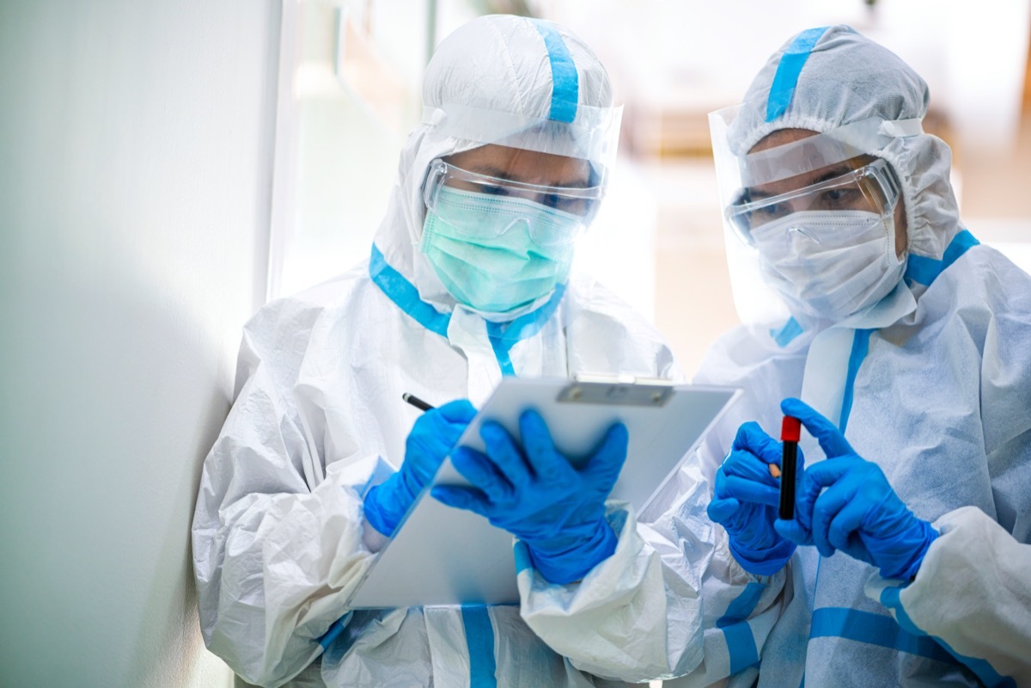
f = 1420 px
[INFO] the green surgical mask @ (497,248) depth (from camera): 1352 millimeters
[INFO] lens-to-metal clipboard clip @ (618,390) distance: 1074 millimeters
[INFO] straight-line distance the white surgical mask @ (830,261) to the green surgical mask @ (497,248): 325 millimeters
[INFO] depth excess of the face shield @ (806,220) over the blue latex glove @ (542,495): 292 millimeters
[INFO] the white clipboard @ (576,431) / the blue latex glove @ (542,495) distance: 55 millimeters
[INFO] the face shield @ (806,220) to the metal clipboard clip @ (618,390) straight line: 407 millimeters
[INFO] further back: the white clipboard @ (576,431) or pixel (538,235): pixel (538,235)
